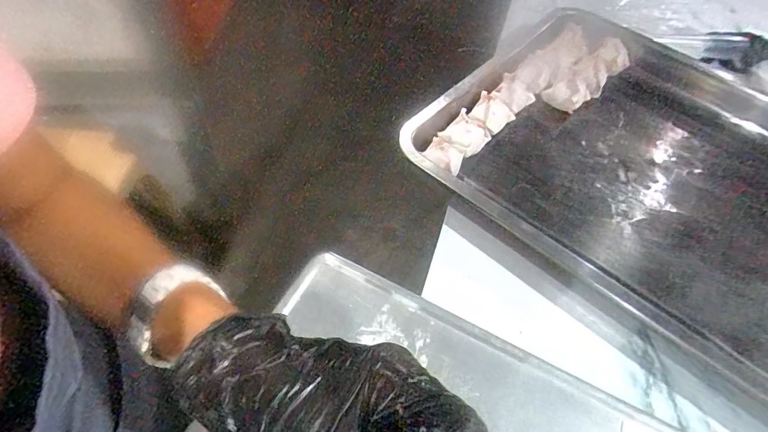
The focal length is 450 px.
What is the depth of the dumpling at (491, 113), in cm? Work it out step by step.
Opposite edges: (481, 91), (515, 118)
Real size: about 4.9 cm
Size in the image = sqrt((515 - 481)^2 + (118 - 91)^2) = 43 px
Distance from the camera = focal length * real size / size in the image = 450 * 4.9 / 43 = 51.3 cm
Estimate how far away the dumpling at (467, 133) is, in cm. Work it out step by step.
Opposite edges: (451, 122), (480, 150)
Real size: about 4.3 cm
Size in the image = sqrt((480 - 451)^2 + (150 - 122)^2) = 40 px
Distance from the camera = focal length * real size / size in the image = 450 * 4.3 / 40 = 48.4 cm
